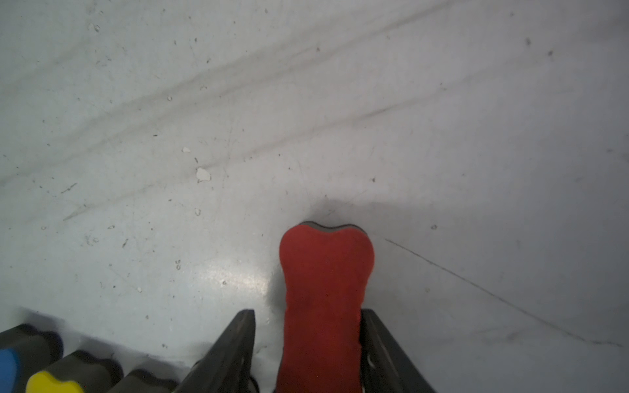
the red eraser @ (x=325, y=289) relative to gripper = 0.6 cm to the right, then 2.3 cm up, then 0.4 cm back.
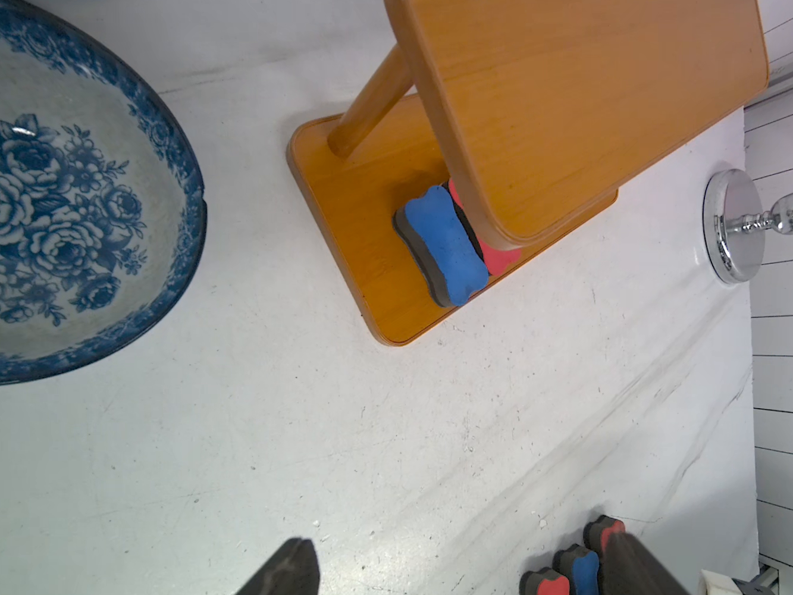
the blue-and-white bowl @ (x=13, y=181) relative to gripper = 17.6 cm to the left, then 6.3 cm up, then 10.6 cm forward.
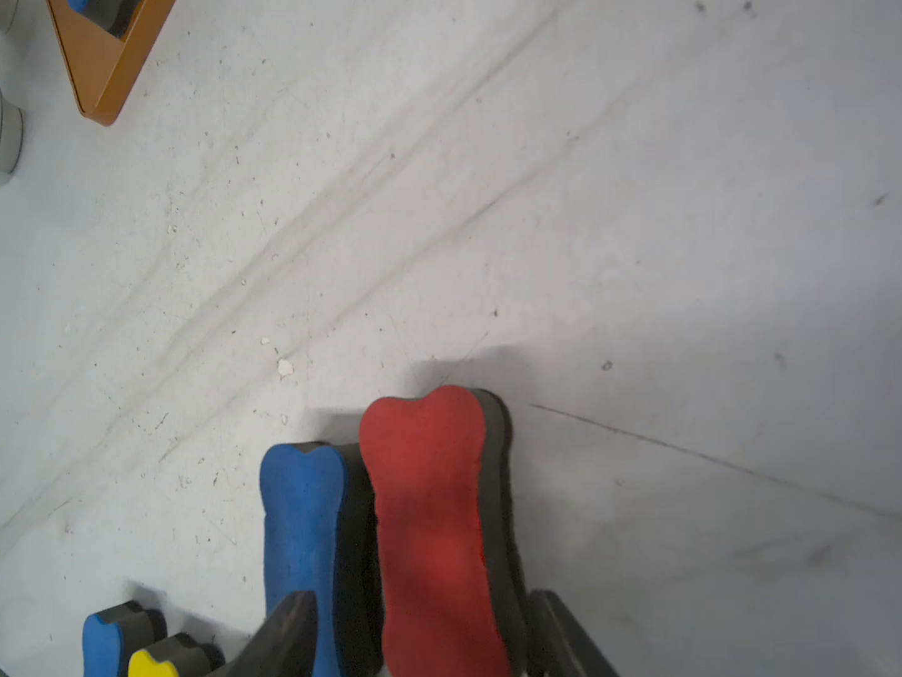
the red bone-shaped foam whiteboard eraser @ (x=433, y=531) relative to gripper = 0.3 cm to the right, then 0.9 cm up, then 1.4 cm forward.
